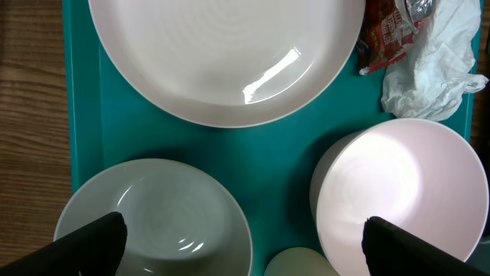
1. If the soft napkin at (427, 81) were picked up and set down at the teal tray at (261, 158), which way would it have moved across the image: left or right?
Left
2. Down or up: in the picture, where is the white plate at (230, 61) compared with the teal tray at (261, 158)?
Up
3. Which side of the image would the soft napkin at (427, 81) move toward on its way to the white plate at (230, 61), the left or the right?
Left
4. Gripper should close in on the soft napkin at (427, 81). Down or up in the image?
Up
